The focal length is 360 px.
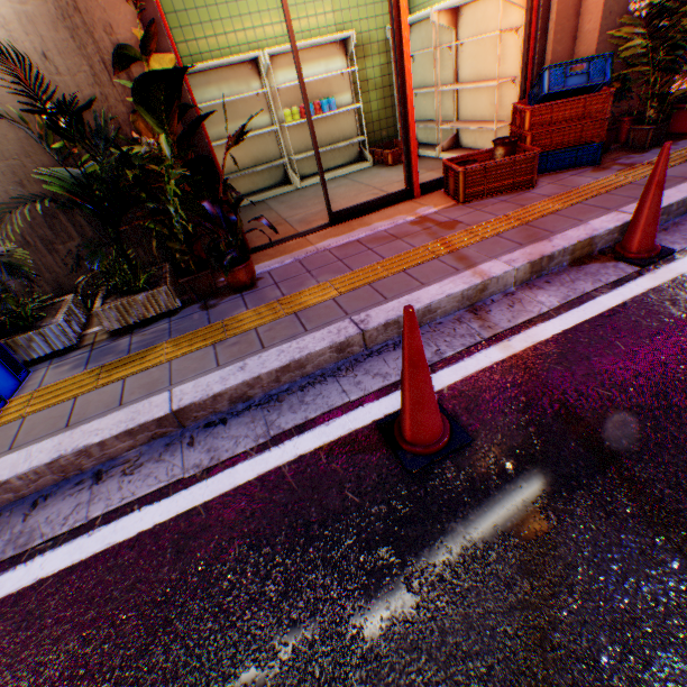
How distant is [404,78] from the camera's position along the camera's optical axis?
3.98 m

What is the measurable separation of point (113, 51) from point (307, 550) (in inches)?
157

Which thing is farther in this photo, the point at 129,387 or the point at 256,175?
the point at 256,175

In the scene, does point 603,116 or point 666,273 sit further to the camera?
point 603,116

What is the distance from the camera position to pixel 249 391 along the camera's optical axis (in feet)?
8.14

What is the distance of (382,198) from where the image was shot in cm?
464

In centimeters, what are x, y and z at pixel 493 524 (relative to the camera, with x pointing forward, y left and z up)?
(160, -67, -81)

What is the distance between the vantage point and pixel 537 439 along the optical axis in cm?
189

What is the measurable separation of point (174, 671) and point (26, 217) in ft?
12.3

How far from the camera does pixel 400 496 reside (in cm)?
179

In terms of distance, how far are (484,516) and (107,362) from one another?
2977 mm

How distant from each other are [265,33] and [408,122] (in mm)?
3321

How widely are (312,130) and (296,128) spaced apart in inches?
114

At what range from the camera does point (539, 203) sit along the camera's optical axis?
3.81 meters

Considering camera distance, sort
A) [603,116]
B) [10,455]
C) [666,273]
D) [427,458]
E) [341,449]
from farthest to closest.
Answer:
[603,116] > [666,273] > [10,455] > [341,449] > [427,458]

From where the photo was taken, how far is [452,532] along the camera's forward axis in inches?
63.4

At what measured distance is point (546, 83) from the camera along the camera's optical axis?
12.4 ft

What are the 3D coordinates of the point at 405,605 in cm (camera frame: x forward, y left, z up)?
(143, -25, -104)

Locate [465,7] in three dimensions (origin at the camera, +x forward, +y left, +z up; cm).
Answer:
(508, -174, 481)

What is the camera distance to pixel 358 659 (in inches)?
52.5

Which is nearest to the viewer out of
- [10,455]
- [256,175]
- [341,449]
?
[341,449]

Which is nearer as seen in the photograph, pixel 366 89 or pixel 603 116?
pixel 603 116

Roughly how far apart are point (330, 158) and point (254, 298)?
4693 millimetres
